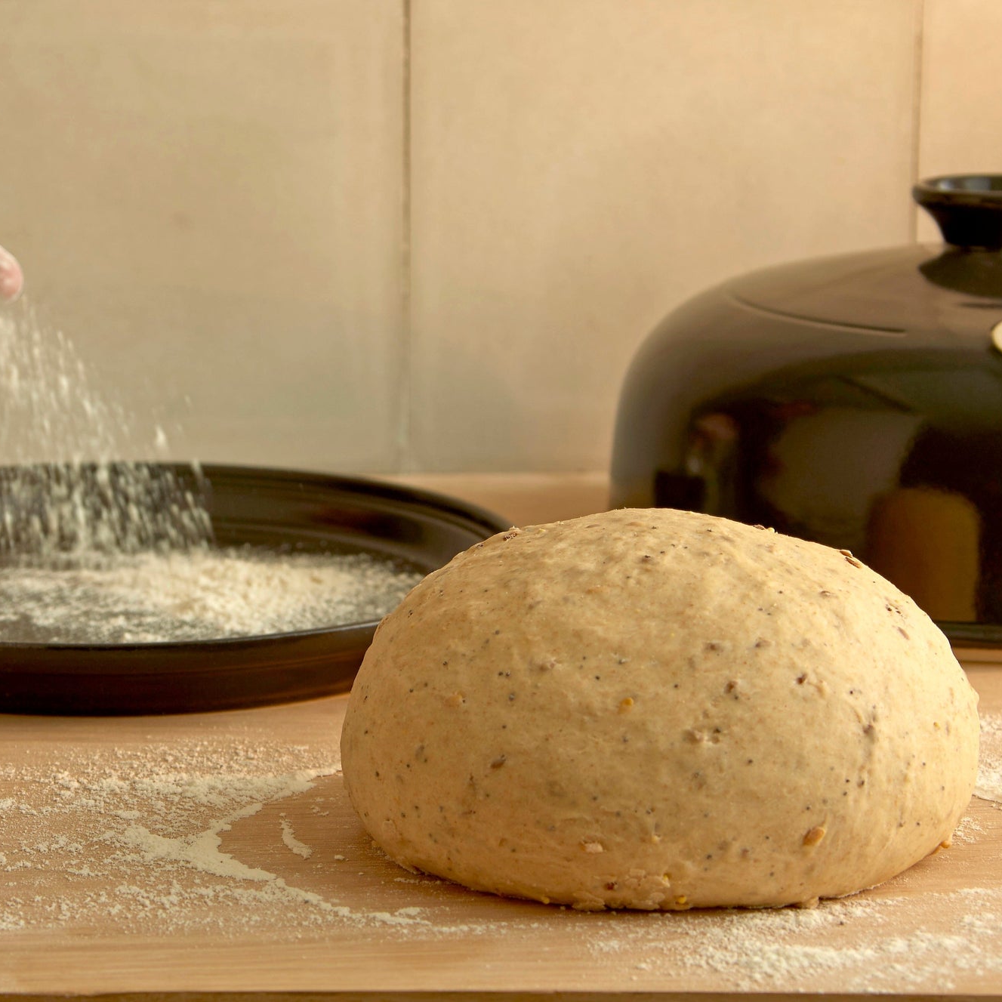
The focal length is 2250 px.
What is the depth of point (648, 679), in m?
0.750
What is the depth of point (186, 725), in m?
0.907
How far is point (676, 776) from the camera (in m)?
0.740
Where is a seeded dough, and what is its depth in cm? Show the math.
Pixel: (658, 718)
Opposite edges: (348, 713), (974, 727)
Span in the image = sqrt((974 - 348)**2 + (727 - 713)**2) = 626 px
Physical span ~ 21.0 cm
Depth = focal length * physical span / span in the image = 2250 * 21.0 / 626 = 75.5 cm
